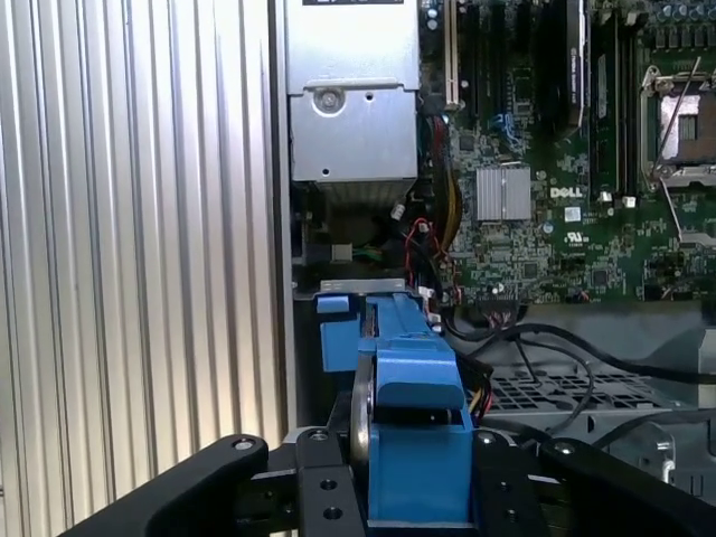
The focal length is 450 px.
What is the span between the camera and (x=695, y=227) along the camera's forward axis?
0.366 meters

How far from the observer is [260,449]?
0.103 metres

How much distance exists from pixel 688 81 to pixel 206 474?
44.9cm

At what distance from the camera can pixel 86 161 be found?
0.386 m

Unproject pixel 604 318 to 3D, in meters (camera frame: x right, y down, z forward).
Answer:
(0.216, 0.038, 0.383)

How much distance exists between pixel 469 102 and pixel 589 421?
0.839ft

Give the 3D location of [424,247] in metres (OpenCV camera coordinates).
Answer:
(0.047, -0.019, 0.313)

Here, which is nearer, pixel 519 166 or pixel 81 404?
pixel 519 166

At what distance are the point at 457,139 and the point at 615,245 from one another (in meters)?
0.161

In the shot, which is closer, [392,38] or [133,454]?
[392,38]

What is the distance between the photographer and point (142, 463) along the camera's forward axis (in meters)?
0.391

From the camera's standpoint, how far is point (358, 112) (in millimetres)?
219

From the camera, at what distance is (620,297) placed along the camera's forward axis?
1.220ft

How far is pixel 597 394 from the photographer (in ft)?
1.071

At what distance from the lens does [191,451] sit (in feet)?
1.283

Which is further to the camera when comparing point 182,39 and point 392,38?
point 182,39

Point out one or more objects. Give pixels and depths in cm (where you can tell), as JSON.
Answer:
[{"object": "perforated metal cage", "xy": [582, 392]}, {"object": "blue carrier", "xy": [407, 407], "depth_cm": 10.4}, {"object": "blue slot clip", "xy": [335, 331], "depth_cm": 23.3}]

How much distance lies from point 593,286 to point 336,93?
0.277 meters
